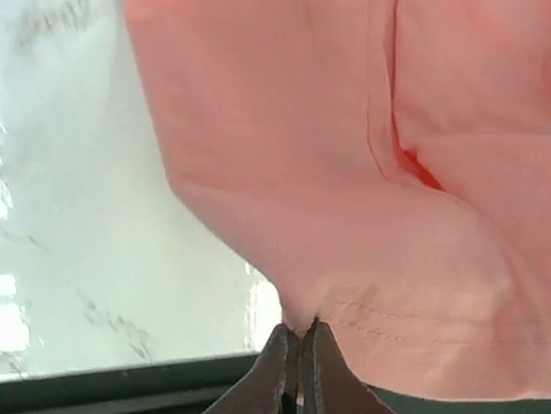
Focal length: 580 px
**Question:** Which of point column 154, row 370 and point column 0, row 163 is at the greater distance from the camera?
**Answer:** Point column 154, row 370 is farther.

**Question:** how far away is point column 146, row 392 from the camera in this shot
**Answer:** 275 mm, roughly.

**Question:** depth of point column 249, row 19
**Answer:** Maybe 245 mm.

**Question:** How far back from the lens is point column 364, row 155?
**Answer:** I'd say 265 mm.

**Question:** Depth of point column 76, row 98 from the viewer?
**Answer:** Looks like 237 mm.

**Question:** Say the depth of point column 157, row 31.
**Answer:** That's 232 mm.

